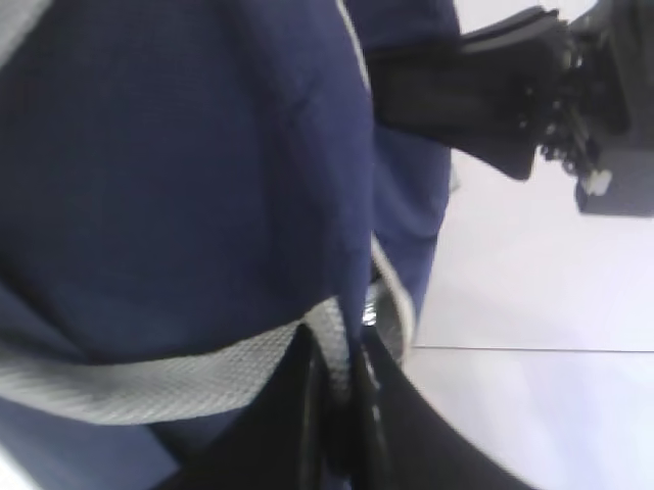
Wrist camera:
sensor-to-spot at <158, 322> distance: 0.15 m.
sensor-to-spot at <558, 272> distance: 0.75 m.
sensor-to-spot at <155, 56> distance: 0.14 m.
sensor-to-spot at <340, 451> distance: 0.10 m.
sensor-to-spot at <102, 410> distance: 0.14 m.
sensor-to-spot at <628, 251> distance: 0.72 m.
